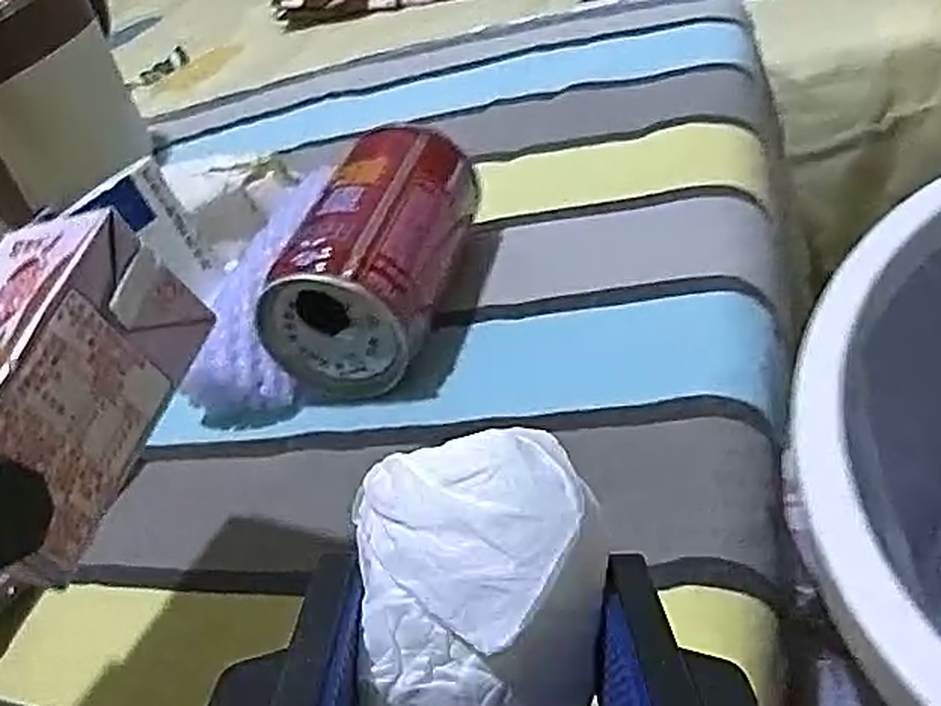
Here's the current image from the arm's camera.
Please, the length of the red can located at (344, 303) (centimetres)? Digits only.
9.4
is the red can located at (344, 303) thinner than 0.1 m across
Yes.
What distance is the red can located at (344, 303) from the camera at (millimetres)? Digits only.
263
